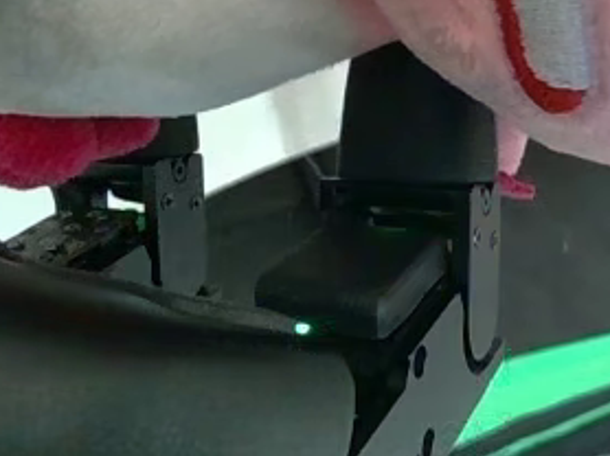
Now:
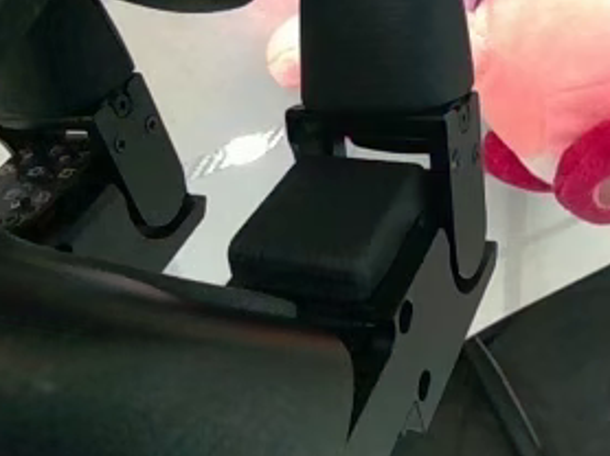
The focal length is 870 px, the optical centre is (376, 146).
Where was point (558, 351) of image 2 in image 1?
hidden
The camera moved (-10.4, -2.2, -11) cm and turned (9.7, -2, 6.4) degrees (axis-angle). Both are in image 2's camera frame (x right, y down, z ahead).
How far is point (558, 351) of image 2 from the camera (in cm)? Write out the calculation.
In image 1: hidden, so can't triangulate
Depth by eye ≈ 82.9 cm
